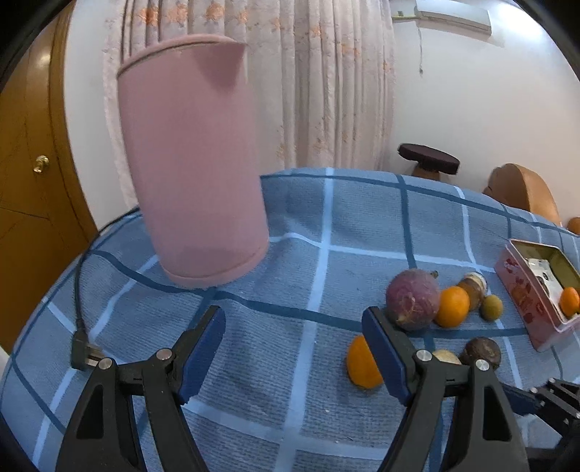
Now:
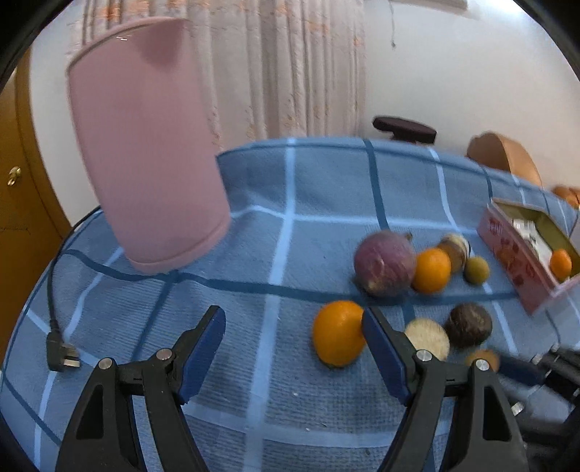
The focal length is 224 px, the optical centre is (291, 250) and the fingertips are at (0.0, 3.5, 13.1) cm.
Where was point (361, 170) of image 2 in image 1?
[394, 206]
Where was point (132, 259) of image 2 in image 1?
[167, 269]
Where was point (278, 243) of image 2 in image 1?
[315, 271]
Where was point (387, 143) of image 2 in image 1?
[417, 180]
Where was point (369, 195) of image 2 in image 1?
[400, 231]
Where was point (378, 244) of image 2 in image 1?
[409, 282]
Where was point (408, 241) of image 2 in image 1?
[434, 279]
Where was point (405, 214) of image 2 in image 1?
[431, 251]
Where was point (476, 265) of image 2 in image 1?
[491, 303]
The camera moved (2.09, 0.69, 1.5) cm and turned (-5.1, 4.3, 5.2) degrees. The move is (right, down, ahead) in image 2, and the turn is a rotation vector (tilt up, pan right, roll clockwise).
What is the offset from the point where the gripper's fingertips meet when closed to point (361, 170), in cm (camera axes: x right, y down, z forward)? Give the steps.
In image 1: (394, 206)
Lens distortion: too large to triangulate
Depth ≈ 25.7 cm
Right of the camera ≈ 8.7 cm
Down from the camera ≈ -9.9 cm
Offset = (right, down, depth) − fingertips = (8.7, -9.9, 25.7) − (0.0, 3.5, 13.1) = (8.7, -13.4, 12.6) cm
Between the fingers? no
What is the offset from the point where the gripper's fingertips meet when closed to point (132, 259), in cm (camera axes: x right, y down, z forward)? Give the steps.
In image 1: (167, 269)
Lens distortion: too large to triangulate
Depth ≈ 18.7 cm
Right of the camera ≈ -16.5 cm
Down from the camera ≈ 0.9 cm
Offset = (right, down, depth) − fingertips = (-16.5, 0.9, 18.7) − (0.0, 3.5, 13.1) = (-16.5, -2.6, 5.6) cm
Between the fingers? no
